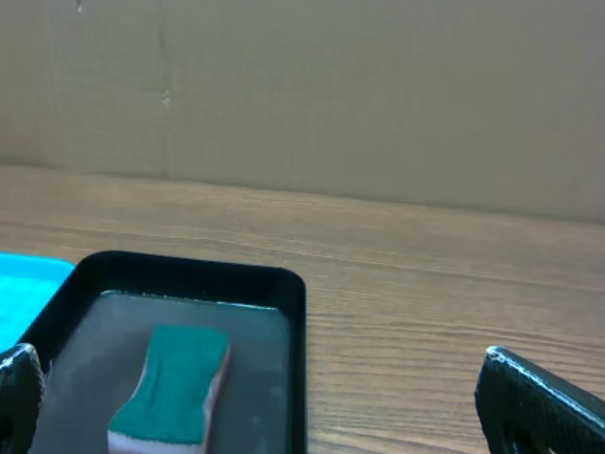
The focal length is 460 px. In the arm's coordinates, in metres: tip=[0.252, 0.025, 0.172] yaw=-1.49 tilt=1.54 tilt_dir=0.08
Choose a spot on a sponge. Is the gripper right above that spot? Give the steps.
Sponge: pixel (170, 388)
Spot straight below the gripper: below the picture
Offset right in the picture ≈ -0.044 m
Offset up in the picture ≈ 0.128 m
Picture right, in the arm's axes = (cos(yaw), sin(yaw)) = (cos(-1.49), sin(-1.49)) = (0.081, -0.997)
Picture up, in the arm's axes = (-sin(yaw), cos(yaw)) = (0.997, 0.081)
Move = offset right * picture right + offset up * picture up = -0.044 * (0.081, -0.997) + 0.128 * (0.997, 0.081) = (0.124, 0.054) m
Goal = tip + move = (0.252, 0.025) + (0.124, 0.054) = (0.376, 0.079) m
Distance to move = sqrt(0.124^2 + 0.054^2) = 0.135 m
Lined up (within 0.02 m)? 0.135 >= 0.02, so no
